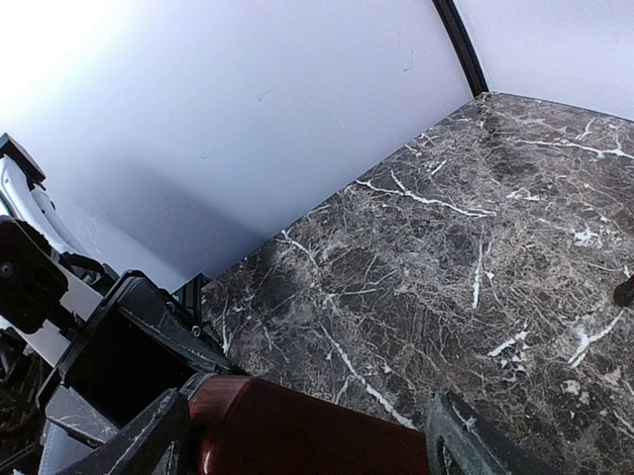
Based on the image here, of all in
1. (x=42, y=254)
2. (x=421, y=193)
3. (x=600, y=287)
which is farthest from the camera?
(x=421, y=193)

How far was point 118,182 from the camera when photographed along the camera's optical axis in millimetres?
547

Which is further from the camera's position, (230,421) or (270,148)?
(270,148)

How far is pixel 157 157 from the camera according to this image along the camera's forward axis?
55.0cm

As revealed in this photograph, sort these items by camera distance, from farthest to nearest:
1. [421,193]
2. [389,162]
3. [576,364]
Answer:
[389,162]
[421,193]
[576,364]

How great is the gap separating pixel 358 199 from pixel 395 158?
11.5 cm

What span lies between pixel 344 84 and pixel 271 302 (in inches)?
16.07

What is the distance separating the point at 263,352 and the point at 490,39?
2.229ft

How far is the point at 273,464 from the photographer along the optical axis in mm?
84

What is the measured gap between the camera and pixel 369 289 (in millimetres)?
391

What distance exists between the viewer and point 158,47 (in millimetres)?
472

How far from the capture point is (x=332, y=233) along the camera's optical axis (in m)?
0.519

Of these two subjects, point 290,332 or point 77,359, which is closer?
point 77,359

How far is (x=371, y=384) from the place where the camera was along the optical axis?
0.295 m

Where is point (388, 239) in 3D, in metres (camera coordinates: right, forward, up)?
(0.106, 0.437, -0.002)

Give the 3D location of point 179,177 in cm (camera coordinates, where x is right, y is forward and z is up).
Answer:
(-23.0, 57.6, 11.0)

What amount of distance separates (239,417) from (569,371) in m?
0.253

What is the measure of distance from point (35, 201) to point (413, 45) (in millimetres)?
695

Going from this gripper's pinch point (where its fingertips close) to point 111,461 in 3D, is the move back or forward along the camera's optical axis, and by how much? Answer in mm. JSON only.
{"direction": "back", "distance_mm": 40}

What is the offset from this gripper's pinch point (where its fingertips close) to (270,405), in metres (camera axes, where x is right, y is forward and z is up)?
(-0.012, 0.001, 0.001)

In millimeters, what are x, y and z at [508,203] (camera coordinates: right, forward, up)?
(242, 359, 43)

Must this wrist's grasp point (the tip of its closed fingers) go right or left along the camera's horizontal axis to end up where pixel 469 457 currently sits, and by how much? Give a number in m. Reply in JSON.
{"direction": "right", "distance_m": 0.039}

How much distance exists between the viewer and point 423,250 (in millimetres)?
387

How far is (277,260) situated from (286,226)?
0.137m

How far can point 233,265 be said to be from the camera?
61.5 cm

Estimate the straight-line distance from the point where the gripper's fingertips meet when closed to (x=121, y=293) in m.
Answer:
0.115

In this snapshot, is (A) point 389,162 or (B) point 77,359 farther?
(A) point 389,162
